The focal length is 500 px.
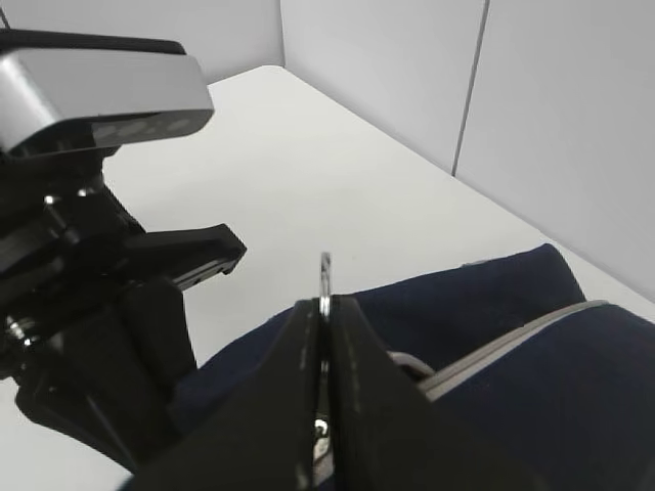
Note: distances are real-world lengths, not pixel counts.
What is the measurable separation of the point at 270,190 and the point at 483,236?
262mm

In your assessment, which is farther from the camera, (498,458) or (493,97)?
(493,97)

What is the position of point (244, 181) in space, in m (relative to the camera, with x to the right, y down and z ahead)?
(-0.111, -0.058, 0.649)

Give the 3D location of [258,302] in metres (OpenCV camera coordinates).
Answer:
(-0.071, 0.075, 0.499)

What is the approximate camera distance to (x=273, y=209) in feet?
1.99

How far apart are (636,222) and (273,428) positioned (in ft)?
1.64

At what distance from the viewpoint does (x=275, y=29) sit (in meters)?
0.91

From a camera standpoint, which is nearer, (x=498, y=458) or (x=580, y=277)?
(x=498, y=458)

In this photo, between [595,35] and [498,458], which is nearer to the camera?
[498,458]

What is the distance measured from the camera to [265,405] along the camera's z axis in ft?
0.25

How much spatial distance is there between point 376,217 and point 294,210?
0.324 feet

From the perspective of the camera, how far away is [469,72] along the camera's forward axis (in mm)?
571

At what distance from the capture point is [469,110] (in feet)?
1.95

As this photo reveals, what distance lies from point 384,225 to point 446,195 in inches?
3.74

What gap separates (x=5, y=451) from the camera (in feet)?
1.27

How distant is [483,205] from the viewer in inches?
23.59

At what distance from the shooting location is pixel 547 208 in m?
0.55
